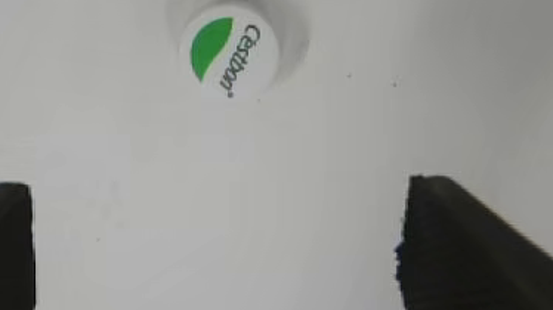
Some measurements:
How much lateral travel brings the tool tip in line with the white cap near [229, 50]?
right by 4 mm
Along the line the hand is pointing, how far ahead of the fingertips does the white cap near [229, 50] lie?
93 mm
